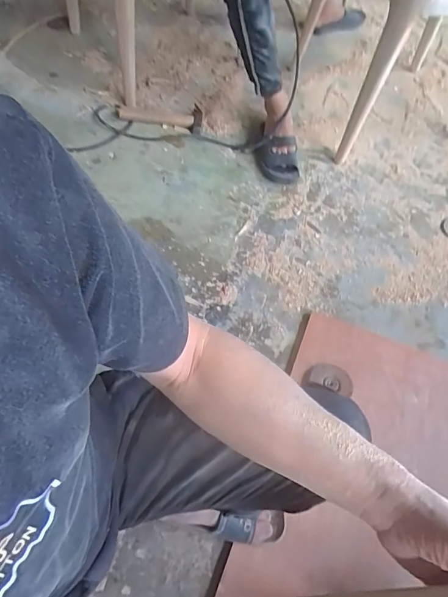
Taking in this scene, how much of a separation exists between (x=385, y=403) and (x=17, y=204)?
34.51 inches

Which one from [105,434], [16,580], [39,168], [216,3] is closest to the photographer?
[39,168]

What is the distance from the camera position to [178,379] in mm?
378

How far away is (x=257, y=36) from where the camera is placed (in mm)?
1057

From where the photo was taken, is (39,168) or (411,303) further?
(411,303)

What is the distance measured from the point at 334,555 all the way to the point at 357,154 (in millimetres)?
1129

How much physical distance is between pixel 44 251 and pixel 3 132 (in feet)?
0.186

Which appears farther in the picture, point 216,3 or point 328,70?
point 216,3

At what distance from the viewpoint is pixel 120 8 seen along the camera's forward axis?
3.788 ft

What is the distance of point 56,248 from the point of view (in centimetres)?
20.7

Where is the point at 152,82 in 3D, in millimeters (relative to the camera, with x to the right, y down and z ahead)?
(-258, -783, 1505)

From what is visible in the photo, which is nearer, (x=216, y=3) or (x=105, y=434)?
(x=105, y=434)

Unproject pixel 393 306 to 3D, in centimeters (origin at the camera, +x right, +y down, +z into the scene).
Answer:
(42.6, 1.9, 103.8)

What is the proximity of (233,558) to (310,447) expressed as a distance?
0.500m

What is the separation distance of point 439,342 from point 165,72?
1304 mm

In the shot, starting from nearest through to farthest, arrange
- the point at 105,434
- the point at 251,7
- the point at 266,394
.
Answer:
the point at 266,394 → the point at 105,434 → the point at 251,7

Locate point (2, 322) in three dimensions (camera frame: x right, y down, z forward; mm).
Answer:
(-110, 12, 206)

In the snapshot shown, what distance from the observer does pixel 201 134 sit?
4.368 ft

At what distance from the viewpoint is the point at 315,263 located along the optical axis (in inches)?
43.41

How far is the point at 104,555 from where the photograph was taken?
0.472 m

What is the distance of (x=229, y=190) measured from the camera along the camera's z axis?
122.5 cm

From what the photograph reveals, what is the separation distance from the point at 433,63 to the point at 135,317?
6.290 feet

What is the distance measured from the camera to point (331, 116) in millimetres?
1434
